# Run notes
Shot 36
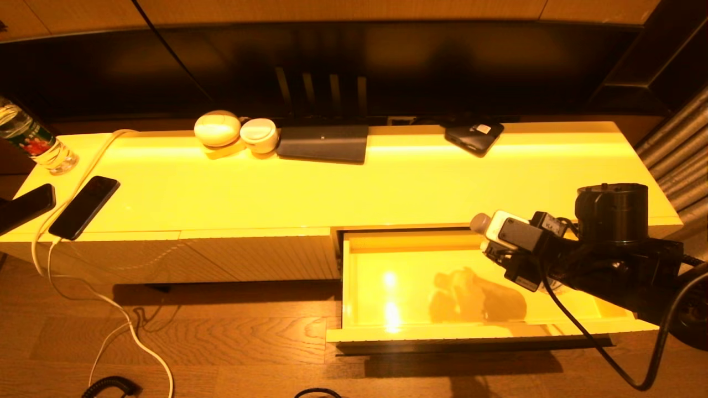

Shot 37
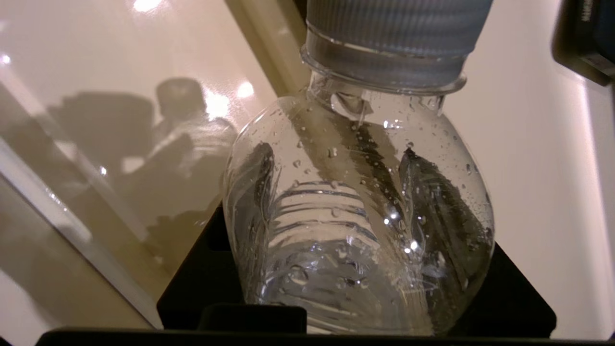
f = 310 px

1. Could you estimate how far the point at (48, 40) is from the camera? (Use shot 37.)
Estimated at 0.196 meters.
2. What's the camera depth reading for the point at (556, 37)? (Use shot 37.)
It's about 0.230 meters away.
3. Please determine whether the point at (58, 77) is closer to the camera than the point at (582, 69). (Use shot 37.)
yes
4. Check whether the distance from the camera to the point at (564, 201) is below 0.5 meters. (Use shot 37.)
yes
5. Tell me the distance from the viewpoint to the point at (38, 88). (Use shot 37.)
I'd estimate 0.199 meters.
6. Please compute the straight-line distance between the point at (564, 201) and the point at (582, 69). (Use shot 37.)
Straight line: 0.109 meters.
